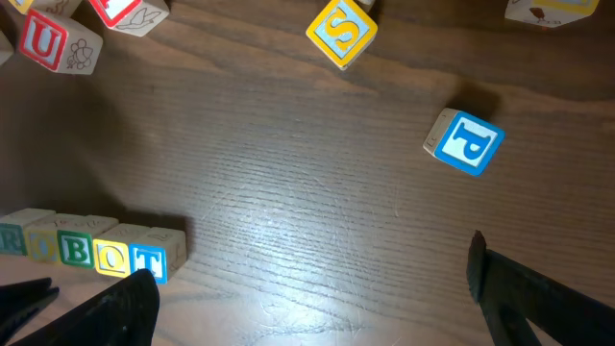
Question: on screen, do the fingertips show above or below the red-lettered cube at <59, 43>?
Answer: Below.

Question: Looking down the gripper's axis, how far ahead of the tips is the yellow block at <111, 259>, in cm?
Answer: Around 11.3 centimetres.

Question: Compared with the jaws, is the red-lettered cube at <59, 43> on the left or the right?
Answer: Left.

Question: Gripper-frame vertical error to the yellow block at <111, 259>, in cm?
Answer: 8.7 centimetres down.

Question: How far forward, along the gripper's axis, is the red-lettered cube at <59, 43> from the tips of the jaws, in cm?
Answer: Around 14.0 centimetres.

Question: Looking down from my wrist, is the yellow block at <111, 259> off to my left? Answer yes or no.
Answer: Yes.

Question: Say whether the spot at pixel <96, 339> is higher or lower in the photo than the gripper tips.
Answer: Lower.

